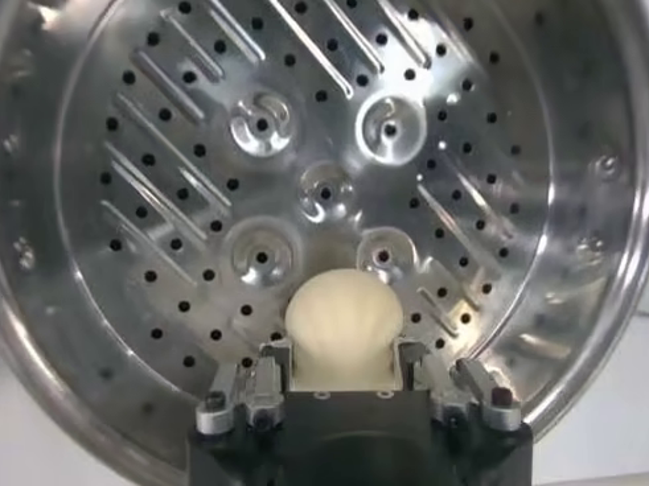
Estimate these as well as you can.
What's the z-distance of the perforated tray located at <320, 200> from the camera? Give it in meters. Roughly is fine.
0.25 meters

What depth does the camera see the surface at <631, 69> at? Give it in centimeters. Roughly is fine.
20 centimeters

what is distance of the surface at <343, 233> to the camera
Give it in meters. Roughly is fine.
0.25 meters

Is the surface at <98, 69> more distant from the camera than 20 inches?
No

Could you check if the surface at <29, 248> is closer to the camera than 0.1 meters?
No

